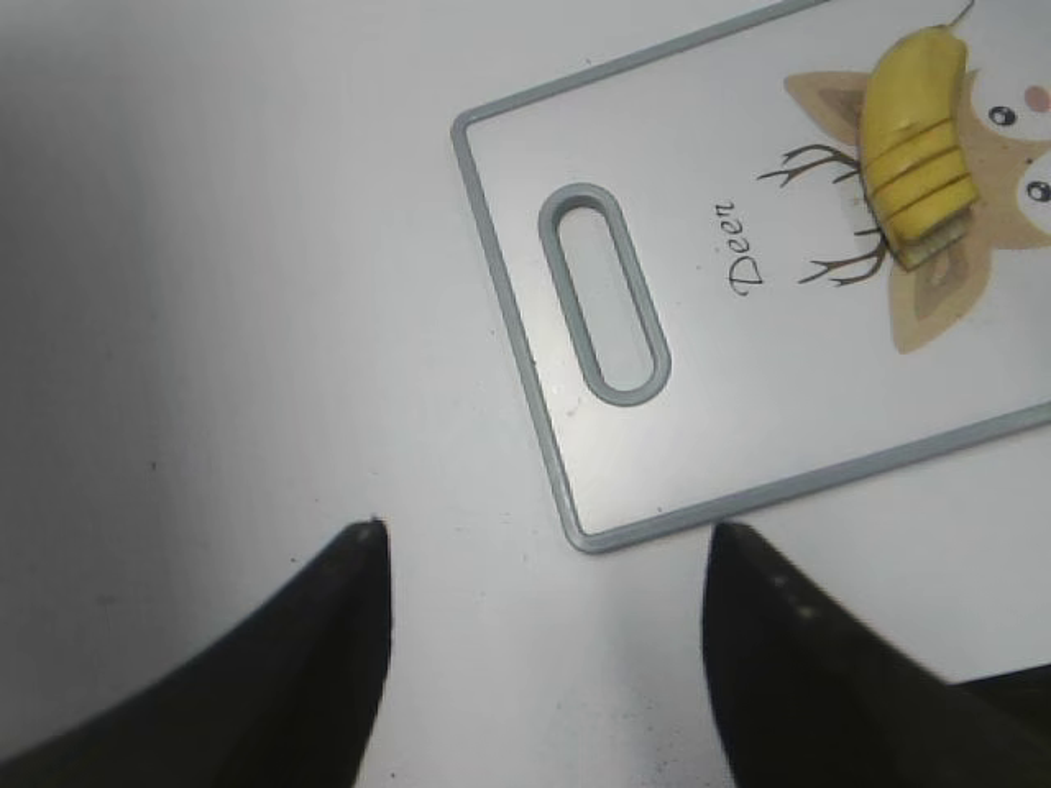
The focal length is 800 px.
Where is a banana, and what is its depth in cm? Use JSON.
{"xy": [922, 189], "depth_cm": 32.8}
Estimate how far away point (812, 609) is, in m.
0.091
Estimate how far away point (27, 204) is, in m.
0.420
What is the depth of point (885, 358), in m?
0.343
